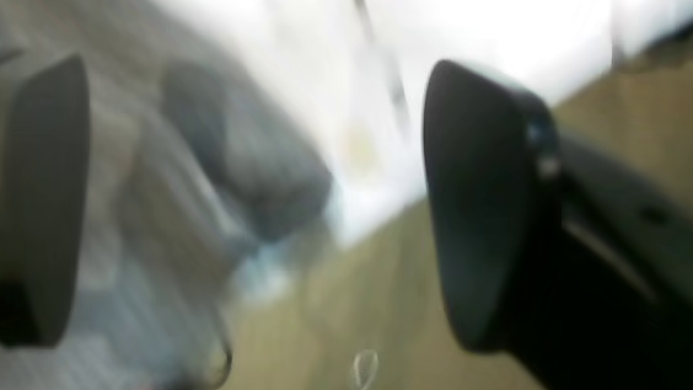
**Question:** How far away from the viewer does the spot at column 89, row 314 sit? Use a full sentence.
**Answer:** The camera sees the spot at column 89, row 314 at a depth of 20.1cm.

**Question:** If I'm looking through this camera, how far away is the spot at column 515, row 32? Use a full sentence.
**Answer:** The spot at column 515, row 32 lies at roughly 20.1cm from the camera.

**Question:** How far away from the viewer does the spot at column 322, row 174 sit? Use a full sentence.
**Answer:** The z-distance from the camera to the spot at column 322, row 174 is 20.2cm.

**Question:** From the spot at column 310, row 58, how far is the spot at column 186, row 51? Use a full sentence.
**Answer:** The distance from the spot at column 310, row 58 to the spot at column 186, row 51 is 3.5cm.

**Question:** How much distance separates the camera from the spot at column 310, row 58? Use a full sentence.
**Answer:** The camera is separated from the spot at column 310, row 58 by 19.0cm.

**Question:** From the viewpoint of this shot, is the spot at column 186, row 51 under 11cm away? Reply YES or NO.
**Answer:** NO

